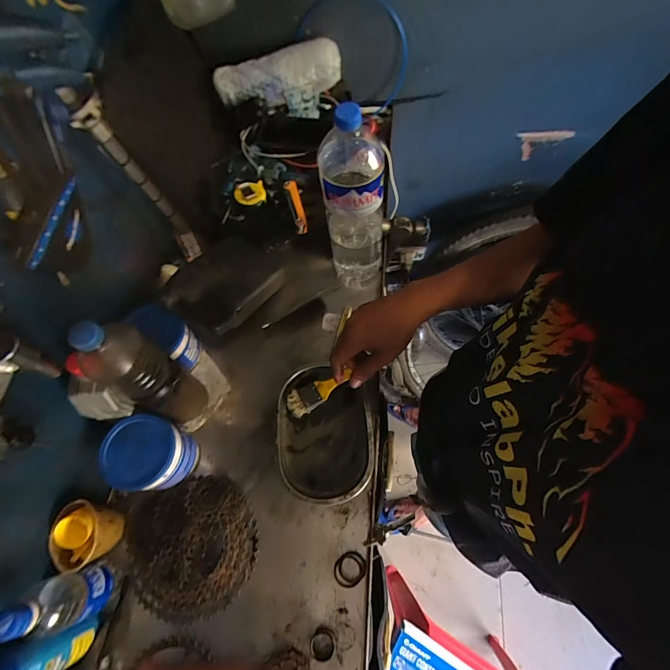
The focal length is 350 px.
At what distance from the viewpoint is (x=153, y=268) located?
0.69 meters

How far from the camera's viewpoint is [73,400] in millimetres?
470

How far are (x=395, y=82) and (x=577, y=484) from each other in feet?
2.85

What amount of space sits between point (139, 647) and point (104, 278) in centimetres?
53.5

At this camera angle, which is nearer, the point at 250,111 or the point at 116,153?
the point at 116,153

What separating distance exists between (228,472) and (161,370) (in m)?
0.21

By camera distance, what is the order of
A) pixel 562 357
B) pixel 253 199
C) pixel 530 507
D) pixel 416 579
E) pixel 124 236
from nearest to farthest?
pixel 562 357
pixel 530 507
pixel 124 236
pixel 253 199
pixel 416 579

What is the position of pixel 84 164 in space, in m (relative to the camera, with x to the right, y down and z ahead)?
(-0.335, -0.227, 0.503)

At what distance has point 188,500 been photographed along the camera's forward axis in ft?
1.75

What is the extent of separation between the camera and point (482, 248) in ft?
3.42

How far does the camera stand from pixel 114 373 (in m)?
0.41

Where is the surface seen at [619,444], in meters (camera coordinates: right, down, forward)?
(0.159, 0.062, 0.188)

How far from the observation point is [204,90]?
0.71 metres

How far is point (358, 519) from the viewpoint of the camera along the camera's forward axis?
52.0 cm

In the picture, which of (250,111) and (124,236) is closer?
(124,236)

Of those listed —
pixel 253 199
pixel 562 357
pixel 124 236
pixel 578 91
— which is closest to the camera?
pixel 562 357

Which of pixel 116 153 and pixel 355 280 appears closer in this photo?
pixel 116 153

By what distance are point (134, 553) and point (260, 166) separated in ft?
2.28

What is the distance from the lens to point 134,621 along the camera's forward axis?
0.50 metres

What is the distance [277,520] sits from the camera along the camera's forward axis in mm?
534

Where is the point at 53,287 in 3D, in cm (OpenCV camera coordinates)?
(-35.5, -5.8, 46.8)

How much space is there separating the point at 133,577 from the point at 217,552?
12.8 centimetres

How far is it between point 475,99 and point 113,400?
0.96 m
